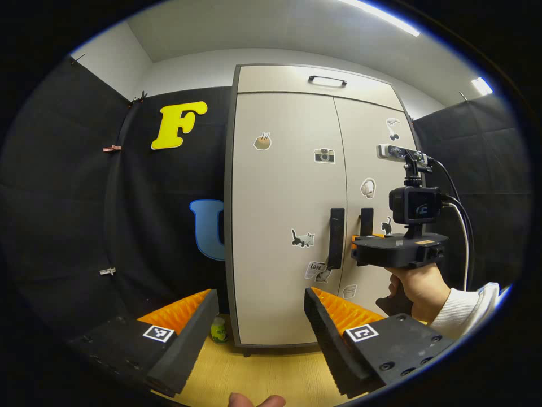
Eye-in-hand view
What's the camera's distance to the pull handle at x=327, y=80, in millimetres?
~388 millimetres

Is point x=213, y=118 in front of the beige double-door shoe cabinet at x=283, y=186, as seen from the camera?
No

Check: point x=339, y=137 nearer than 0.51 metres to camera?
Yes

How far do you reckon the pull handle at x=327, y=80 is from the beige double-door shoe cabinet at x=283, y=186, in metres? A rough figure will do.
~0.39 metres

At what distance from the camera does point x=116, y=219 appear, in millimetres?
~649 millimetres

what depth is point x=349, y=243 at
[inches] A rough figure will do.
~15 inches

